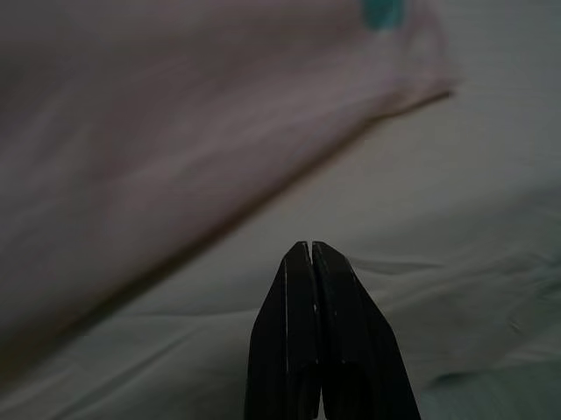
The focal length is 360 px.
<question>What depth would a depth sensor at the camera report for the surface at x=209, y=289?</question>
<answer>164 mm</answer>
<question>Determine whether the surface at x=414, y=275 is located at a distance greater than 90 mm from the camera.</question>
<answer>Yes</answer>
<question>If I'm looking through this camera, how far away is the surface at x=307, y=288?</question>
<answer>83 mm</answer>
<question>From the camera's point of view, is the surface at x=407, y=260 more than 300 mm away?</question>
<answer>No</answer>
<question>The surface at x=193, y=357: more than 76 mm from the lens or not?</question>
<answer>Yes</answer>
